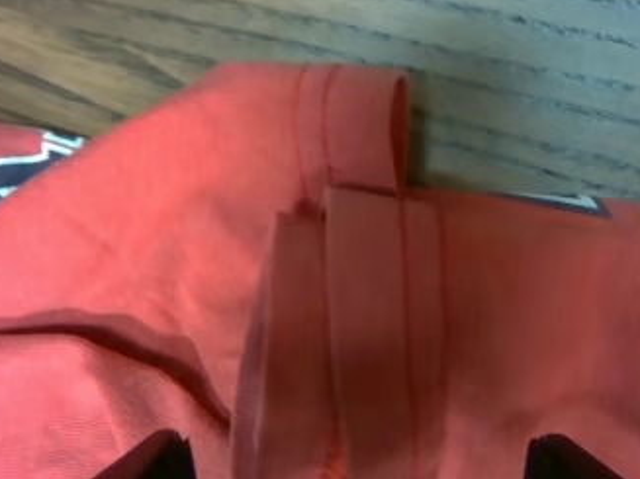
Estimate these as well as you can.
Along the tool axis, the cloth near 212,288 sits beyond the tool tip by 4.1 centimetres.
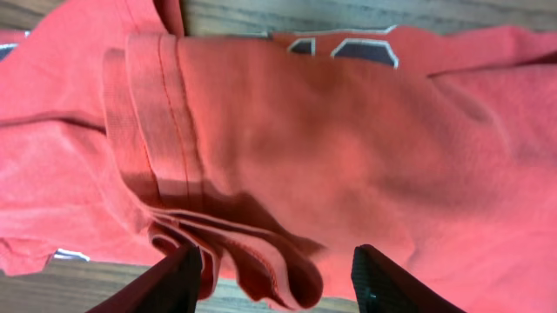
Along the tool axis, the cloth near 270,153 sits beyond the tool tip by 4.6 centimetres.
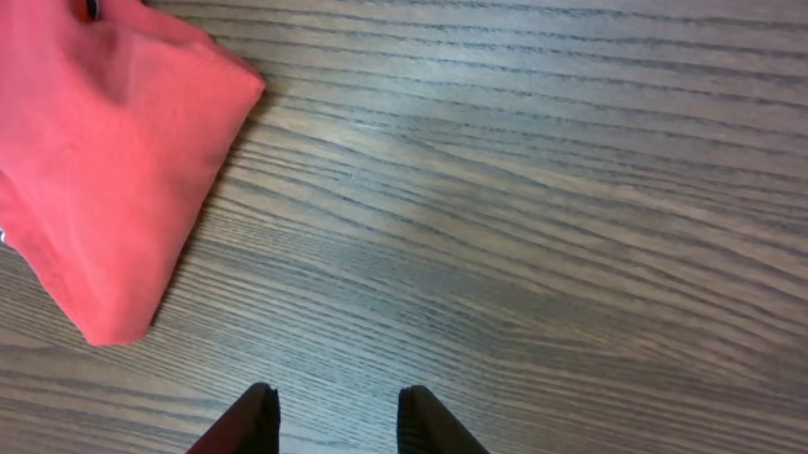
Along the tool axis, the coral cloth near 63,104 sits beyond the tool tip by 16.4 centimetres.
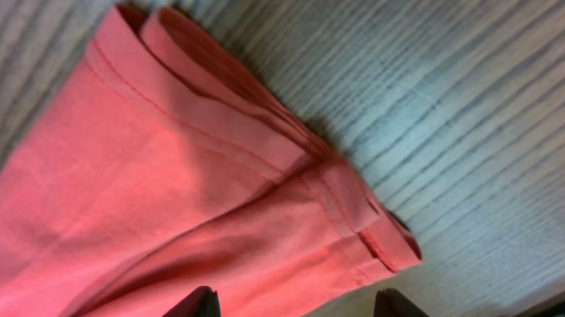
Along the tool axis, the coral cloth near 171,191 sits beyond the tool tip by 6.0 centimetres.
